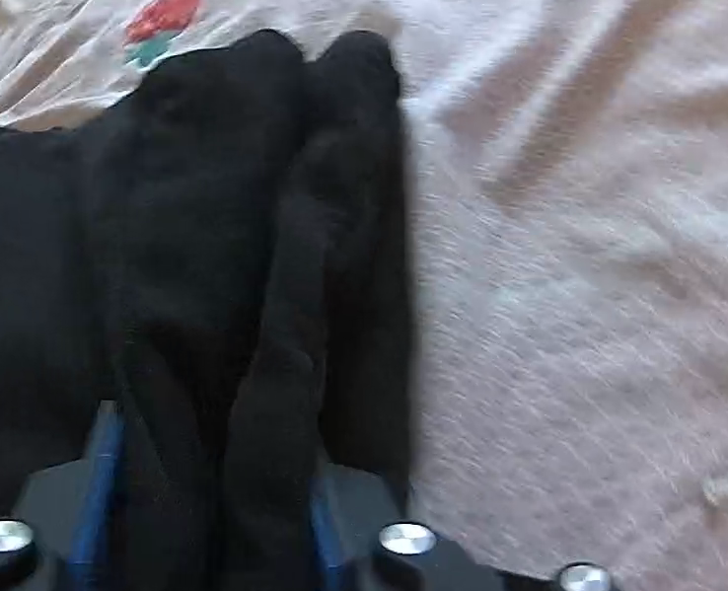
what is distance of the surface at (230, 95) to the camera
144 millimeters
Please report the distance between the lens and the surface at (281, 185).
128 millimeters
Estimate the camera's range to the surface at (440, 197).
159 millimeters
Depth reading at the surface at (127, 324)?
115 millimeters
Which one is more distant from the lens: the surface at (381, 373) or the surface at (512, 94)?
the surface at (512, 94)
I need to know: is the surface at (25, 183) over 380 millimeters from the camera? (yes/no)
no
